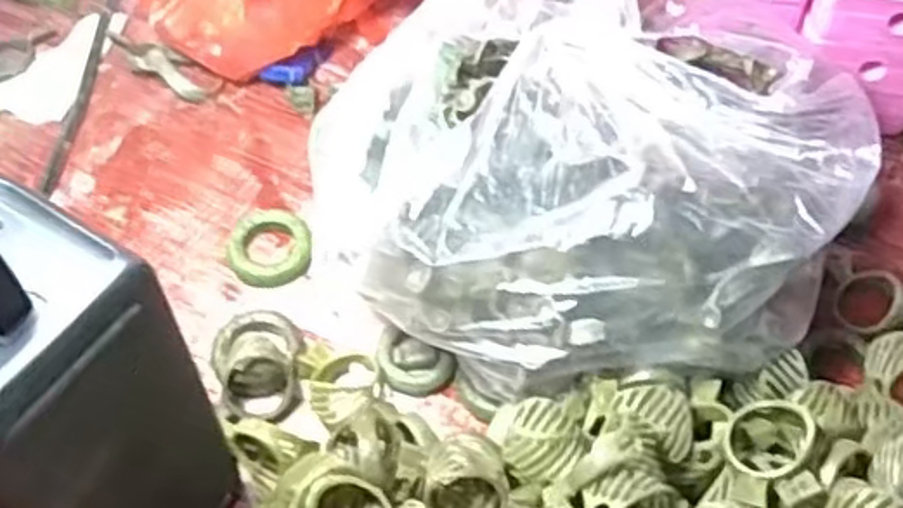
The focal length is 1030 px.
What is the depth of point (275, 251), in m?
0.368
